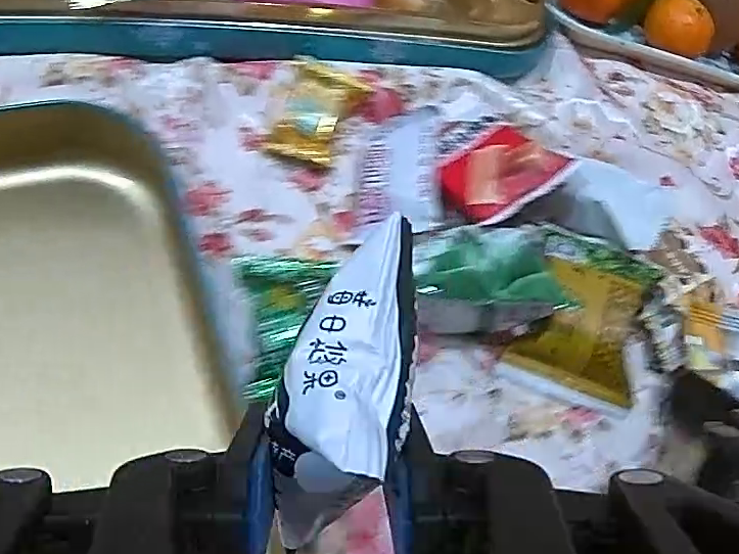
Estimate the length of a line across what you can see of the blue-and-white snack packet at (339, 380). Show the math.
Real span ≈ 2.2 cm
Edges: (288, 361), (409, 407)
Span in the image = √((409 − 288)² + (407 − 361)²) = 129 px
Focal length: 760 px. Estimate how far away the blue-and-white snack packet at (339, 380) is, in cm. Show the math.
Depth = focal length × real span ÷ span in the image = 760 × 2.2 ÷ 129 = 13.0 cm
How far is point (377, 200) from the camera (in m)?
0.295
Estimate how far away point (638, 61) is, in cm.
39.4
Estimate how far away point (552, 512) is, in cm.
8.5
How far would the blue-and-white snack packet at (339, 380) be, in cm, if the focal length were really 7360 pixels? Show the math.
Depth = focal length × real span ÷ span in the image = 7360 × 2.2 ÷ 129 = 125.5 cm
